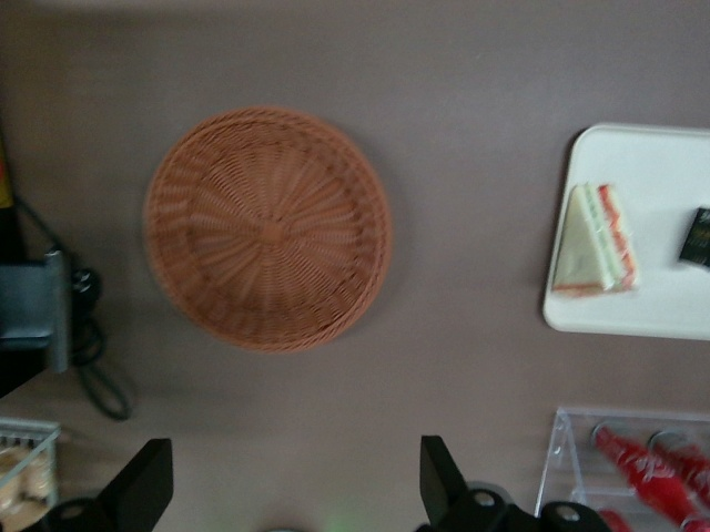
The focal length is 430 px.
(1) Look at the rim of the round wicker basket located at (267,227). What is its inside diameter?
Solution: 0.276 m
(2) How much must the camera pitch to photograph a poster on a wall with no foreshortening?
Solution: 76 deg
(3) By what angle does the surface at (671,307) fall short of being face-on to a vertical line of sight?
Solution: 0 deg
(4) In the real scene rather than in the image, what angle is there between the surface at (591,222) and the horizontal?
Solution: 13 deg
